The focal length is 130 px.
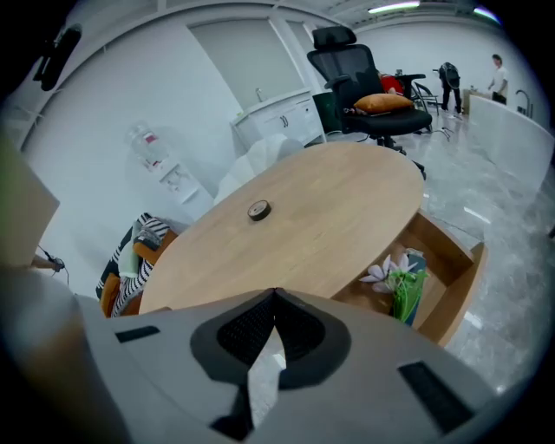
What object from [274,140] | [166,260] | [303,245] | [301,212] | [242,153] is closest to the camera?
[303,245]

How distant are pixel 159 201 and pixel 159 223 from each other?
0.28 meters

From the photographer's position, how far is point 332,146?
1.358 ft

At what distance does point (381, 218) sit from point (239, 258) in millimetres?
259

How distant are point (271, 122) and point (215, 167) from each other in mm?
807

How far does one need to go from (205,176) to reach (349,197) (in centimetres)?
158.3

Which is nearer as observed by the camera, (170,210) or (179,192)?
(179,192)

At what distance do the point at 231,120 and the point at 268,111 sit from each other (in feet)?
1.67

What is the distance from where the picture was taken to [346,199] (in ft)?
0.75

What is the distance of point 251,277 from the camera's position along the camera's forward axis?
8.27 inches

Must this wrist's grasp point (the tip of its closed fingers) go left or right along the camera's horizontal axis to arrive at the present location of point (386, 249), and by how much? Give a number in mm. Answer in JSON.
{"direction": "right", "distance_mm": 154}

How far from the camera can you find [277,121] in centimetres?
114.6

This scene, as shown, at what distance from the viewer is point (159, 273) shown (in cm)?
37.4

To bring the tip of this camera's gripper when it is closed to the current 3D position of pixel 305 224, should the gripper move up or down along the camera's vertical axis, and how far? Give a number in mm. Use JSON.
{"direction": "up", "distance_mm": 56}

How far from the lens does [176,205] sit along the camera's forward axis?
50.12 inches

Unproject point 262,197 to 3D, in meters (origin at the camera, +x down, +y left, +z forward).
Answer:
(-0.083, 0.043, 0.370)

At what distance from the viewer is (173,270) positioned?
0.34 m

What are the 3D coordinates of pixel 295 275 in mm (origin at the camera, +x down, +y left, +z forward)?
(71, -26, 180)

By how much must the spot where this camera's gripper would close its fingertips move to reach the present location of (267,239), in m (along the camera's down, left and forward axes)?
(-0.026, 0.012, 0.144)

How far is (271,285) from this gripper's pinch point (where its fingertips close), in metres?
0.09

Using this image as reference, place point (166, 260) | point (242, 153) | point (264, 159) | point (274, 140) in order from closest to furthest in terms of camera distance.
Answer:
point (166, 260) → point (274, 140) → point (264, 159) → point (242, 153)

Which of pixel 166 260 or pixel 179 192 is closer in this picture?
pixel 166 260

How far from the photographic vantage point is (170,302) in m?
0.25

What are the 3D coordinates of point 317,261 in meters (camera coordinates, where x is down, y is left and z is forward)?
(0.051, -0.058, 0.179)

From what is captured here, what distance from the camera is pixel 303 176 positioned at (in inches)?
13.68

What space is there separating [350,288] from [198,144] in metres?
1.72

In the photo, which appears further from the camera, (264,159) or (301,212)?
(264,159)
